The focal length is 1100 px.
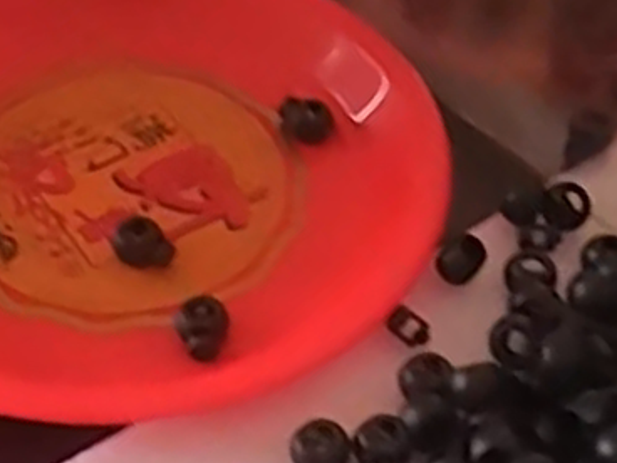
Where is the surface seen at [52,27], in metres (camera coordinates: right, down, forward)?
(-0.108, -0.086, 0.461)

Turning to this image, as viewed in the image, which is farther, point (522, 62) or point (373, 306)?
point (522, 62)

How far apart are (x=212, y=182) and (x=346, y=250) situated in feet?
0.20

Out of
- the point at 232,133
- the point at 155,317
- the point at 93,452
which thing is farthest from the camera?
the point at 232,133

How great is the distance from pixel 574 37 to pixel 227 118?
0.15 metres

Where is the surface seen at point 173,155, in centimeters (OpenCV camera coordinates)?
(-5.3, -3.0, 43.0)

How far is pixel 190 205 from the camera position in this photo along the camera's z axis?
0.41m

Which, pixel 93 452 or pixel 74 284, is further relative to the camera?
pixel 74 284

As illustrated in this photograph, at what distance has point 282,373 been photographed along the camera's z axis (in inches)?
13.63

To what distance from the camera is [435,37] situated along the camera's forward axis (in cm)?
48.3

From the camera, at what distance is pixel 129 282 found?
388 mm

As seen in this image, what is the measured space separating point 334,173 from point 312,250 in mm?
41

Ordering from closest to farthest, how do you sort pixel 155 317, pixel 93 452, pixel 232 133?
1. pixel 93 452
2. pixel 155 317
3. pixel 232 133

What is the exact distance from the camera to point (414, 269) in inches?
14.71

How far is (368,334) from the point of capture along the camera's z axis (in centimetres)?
35.7

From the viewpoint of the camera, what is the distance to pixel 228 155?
43.5 centimetres

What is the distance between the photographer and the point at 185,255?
0.40 metres

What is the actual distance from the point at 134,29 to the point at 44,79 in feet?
0.14

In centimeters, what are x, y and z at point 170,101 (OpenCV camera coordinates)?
(-5.7, -5.3, 45.1)

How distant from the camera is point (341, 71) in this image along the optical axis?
0.40 metres

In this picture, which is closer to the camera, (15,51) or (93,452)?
(93,452)

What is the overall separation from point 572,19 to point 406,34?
2.81 inches
